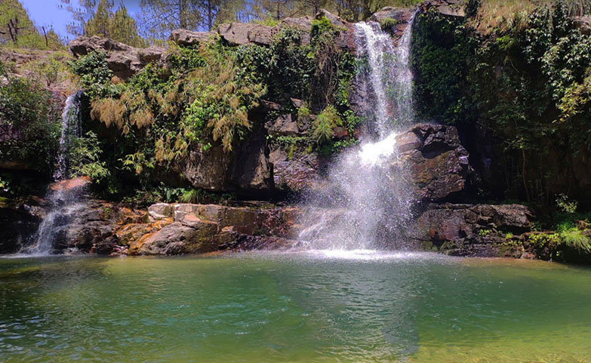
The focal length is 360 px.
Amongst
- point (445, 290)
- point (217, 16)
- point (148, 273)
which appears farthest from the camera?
point (217, 16)

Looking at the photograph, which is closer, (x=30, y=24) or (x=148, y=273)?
(x=148, y=273)

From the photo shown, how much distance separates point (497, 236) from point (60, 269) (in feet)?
36.5

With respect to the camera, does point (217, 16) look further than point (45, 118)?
Yes

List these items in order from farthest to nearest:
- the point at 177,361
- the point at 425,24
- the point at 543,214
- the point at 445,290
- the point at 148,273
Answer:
the point at 425,24, the point at 543,214, the point at 148,273, the point at 445,290, the point at 177,361

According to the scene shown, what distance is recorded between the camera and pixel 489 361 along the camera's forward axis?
11.0ft

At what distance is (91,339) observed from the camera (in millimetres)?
3852

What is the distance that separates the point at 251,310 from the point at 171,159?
31.6 feet

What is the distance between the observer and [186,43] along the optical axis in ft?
50.1

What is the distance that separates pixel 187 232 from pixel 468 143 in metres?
10.4

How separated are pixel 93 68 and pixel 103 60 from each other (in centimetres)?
53

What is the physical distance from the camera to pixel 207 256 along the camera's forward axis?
9.84 m

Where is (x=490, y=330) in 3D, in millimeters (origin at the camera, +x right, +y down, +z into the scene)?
(2259, 1726, 4198)

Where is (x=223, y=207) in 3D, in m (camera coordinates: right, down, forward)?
(-2.30, 0.82, 11.51)

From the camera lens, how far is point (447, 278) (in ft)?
22.4

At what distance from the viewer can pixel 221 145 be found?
43.2 ft

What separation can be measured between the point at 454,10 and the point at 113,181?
14.1 metres

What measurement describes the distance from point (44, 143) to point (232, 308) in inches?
446

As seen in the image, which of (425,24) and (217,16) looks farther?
(217,16)

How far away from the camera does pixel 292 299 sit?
538cm

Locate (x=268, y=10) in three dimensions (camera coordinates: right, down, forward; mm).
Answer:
(-1971, -12370, 26333)

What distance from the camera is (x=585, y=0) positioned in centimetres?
1095

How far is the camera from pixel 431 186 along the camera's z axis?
11.5 m
